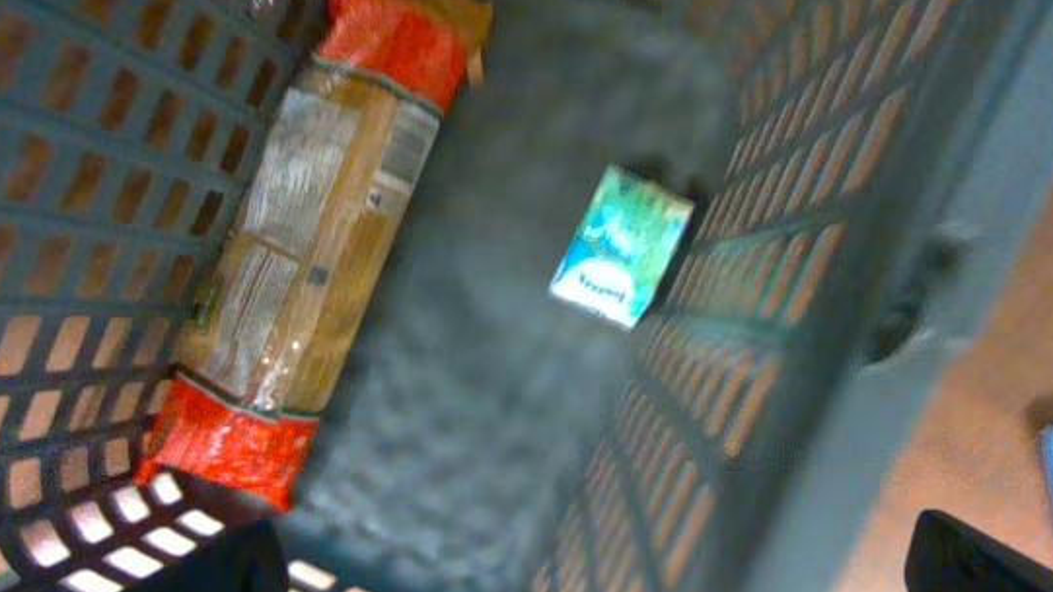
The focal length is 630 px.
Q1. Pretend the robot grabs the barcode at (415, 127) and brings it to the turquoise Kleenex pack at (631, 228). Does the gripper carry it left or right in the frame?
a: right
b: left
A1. a

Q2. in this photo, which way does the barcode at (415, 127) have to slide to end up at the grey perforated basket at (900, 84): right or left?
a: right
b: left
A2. a

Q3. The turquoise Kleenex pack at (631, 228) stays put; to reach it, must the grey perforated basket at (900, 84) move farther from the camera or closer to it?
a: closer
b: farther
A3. b

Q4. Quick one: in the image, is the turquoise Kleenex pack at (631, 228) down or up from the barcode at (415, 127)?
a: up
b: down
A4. b

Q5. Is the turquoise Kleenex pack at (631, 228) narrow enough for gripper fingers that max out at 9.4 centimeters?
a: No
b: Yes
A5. b

